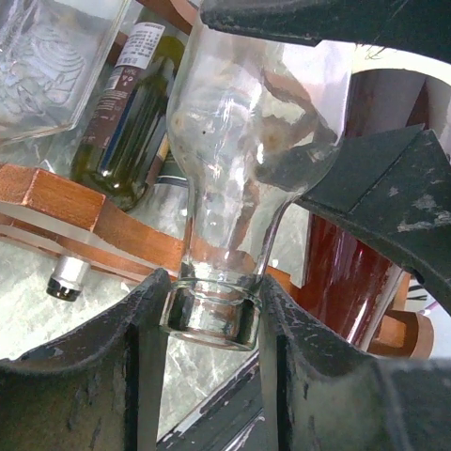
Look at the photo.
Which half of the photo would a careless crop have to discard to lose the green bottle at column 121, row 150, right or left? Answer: left
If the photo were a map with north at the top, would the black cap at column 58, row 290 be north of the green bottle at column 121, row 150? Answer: no
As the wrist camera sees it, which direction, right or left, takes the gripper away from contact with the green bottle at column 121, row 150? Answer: right
